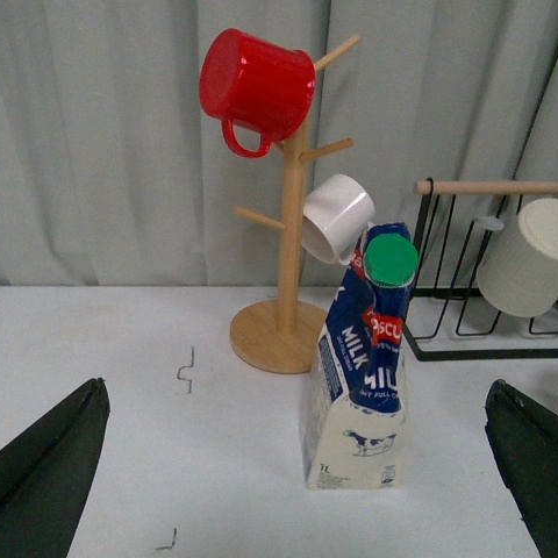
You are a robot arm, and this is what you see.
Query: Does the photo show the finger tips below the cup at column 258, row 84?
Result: yes
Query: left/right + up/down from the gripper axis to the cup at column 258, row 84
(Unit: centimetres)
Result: right by 0.1, up by 2.8
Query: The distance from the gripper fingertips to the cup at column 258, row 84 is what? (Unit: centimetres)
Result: 29.3
